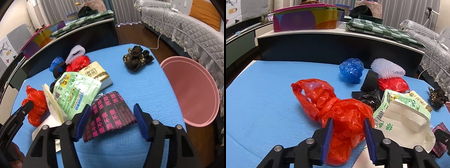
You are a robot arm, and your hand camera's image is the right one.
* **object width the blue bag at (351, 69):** 6cm.
